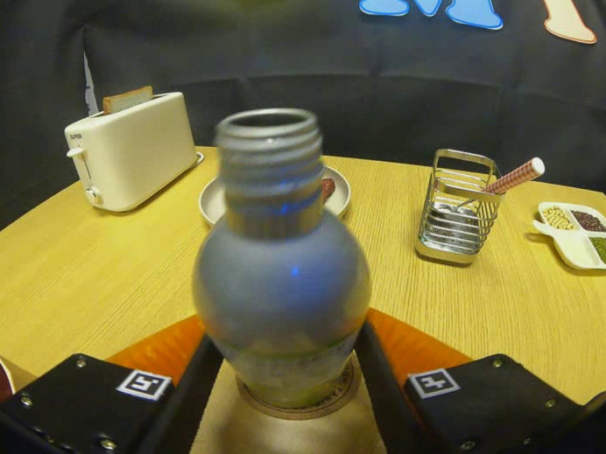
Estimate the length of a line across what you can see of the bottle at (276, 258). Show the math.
Real span ≈ 5.2 cm
Opposite edges: (197, 258), (364, 258)
Apparent span = 364 - 197 = 167 px
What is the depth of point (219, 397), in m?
0.154
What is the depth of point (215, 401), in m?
0.150
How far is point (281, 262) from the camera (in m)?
0.075
